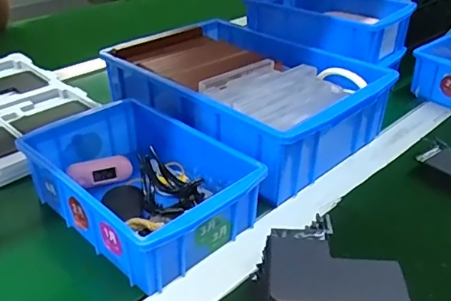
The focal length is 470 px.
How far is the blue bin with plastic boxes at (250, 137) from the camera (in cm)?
55.7
